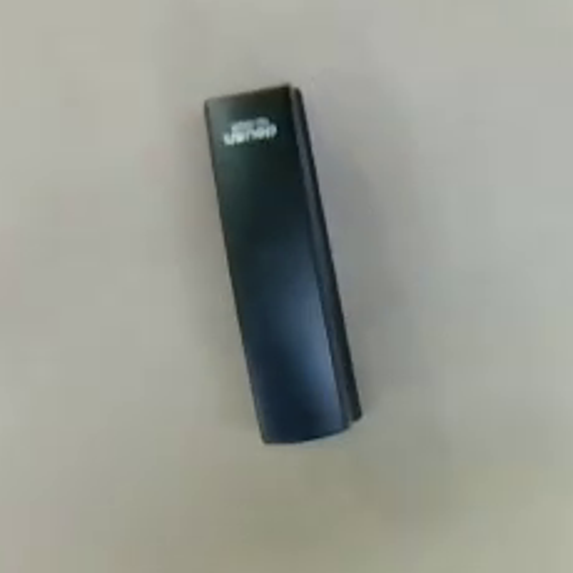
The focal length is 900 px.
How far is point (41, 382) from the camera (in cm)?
32.5
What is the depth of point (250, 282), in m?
0.273
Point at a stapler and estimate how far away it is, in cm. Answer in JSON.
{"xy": [282, 267], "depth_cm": 27.3}
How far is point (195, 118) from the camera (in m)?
0.308
